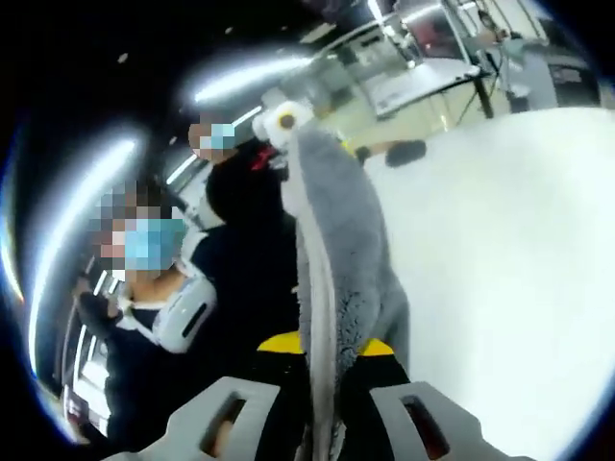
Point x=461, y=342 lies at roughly 14.3cm from the camera.
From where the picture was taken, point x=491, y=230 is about 18.7cm away.
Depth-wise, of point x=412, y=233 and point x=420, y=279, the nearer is point x=420, y=279.
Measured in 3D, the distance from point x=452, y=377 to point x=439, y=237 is 17.5cm.
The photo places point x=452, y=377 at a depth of 12.6cm.
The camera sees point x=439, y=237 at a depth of 23.7cm.
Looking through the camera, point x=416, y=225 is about 27.6cm away.
